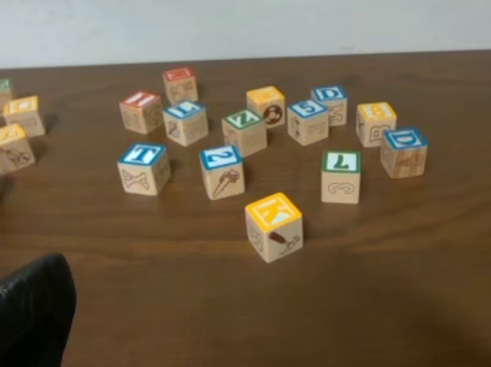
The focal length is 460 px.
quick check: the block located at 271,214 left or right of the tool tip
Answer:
left
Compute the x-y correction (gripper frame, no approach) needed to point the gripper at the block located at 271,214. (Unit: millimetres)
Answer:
left: 21, down: 110
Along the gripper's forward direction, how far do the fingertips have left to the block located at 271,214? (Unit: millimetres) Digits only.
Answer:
185
